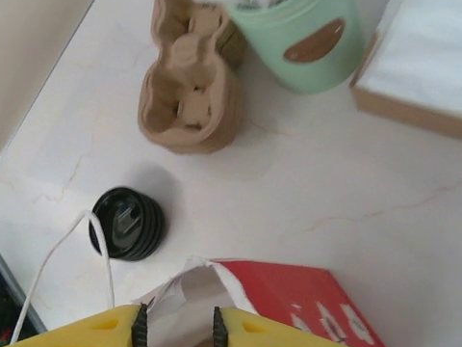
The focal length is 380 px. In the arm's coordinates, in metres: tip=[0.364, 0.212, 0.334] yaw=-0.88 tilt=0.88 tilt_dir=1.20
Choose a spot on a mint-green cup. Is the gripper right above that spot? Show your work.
Mint-green cup: pixel (308, 40)
Where the gripper would land: (339, 302)
Offset right in the image ~ 0.002 m
Offset up in the image ~ 0.224 m
Image right, in the arm's axes = (cos(yaw), sin(yaw)) = (cos(-0.88), sin(-0.88)) = (0.637, -0.771)
Image up, in the arm's axes = (-sin(yaw), cos(yaw)) = (0.771, 0.637)
Move = offset right * image right + offset up * image up = 0.002 * (0.637, -0.771) + 0.224 * (0.771, 0.637) = (0.174, 0.141) m
Goal = tip + move = (0.364, 0.212) + (0.174, 0.141) = (0.538, 0.353) m
Length of the move = sqrt(0.174**2 + 0.141**2) = 0.224 m
Lined up (within 0.02 m)? 0.224 >= 0.02, so no
